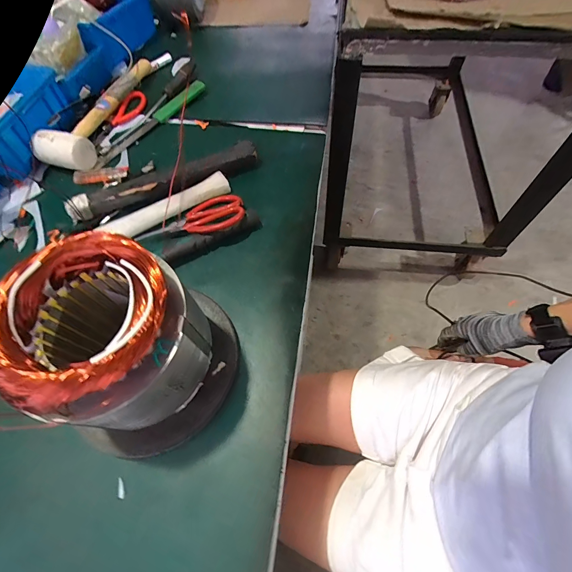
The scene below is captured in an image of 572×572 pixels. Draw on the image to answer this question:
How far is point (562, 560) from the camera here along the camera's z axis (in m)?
0.199

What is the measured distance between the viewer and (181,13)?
70.3 cm

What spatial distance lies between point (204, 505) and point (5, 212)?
1.721 ft

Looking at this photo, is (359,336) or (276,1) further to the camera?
(359,336)

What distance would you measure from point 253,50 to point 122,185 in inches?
20.59

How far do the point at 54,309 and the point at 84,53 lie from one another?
584 millimetres

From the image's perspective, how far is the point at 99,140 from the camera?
573 millimetres

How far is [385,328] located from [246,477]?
0.917m

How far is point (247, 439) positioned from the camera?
13.66 inches

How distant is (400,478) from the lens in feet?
1.429

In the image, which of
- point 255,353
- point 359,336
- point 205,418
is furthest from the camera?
point 359,336

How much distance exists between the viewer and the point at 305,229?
1.565ft

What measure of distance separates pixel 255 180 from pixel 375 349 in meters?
0.797

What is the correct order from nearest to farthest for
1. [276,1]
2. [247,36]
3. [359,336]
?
[247,36] < [276,1] < [359,336]

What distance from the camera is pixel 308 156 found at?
1.723ft

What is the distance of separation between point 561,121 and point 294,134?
1946mm

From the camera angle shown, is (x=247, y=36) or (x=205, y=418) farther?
(x=247, y=36)

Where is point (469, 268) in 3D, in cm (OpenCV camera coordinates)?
(66.8, -6.3, 117.6)

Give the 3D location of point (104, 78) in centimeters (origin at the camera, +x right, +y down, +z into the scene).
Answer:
(-36.5, -41.6, 64.8)

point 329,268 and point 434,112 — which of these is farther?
point 434,112

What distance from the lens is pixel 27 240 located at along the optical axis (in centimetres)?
48.6

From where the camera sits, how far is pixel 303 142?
53.6cm

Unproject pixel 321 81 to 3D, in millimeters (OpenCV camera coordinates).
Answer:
(82, -479, 754)
